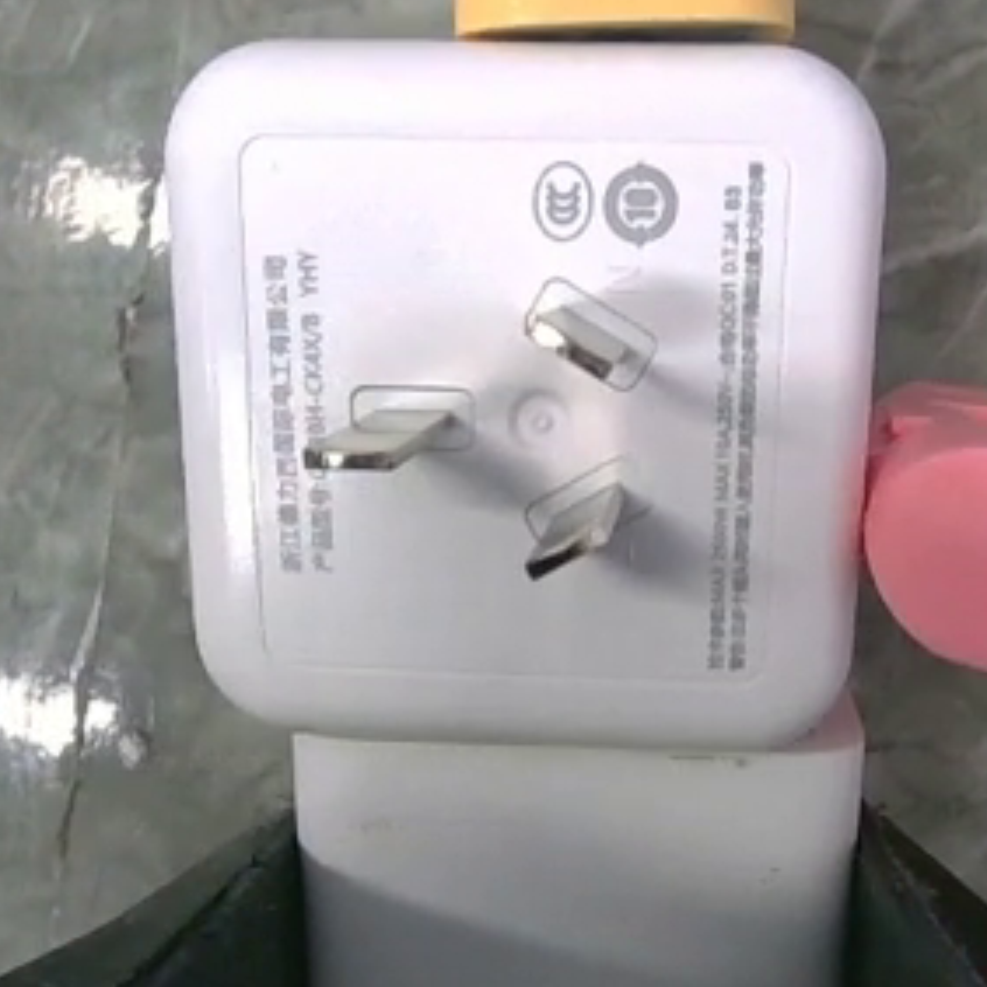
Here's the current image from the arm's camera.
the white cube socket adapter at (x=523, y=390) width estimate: 5.4 centimeters
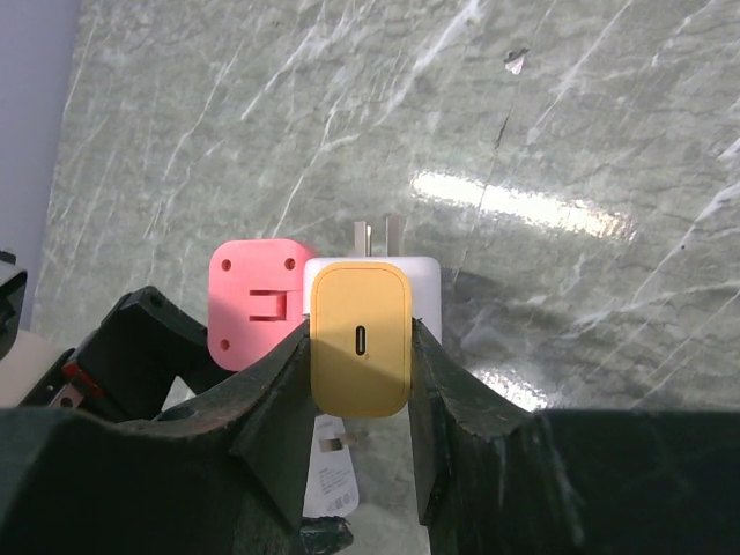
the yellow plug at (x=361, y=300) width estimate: 2.7 centimeters
